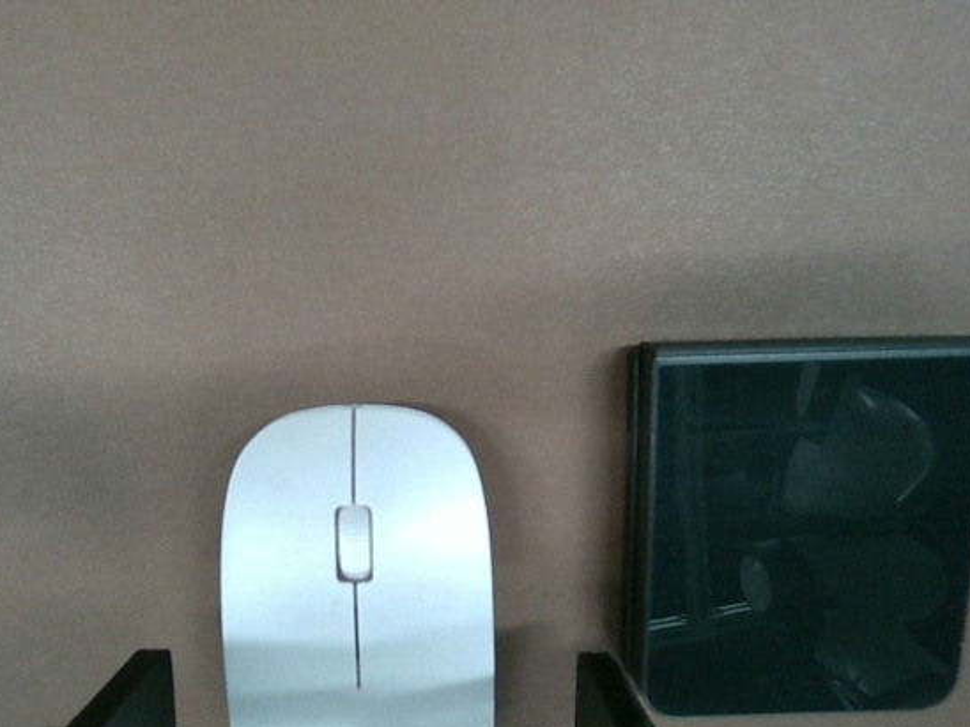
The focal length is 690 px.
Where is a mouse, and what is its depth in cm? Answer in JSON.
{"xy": [360, 611], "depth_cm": 14.1}
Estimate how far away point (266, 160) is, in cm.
14.5
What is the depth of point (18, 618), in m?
0.164
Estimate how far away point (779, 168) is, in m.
0.145
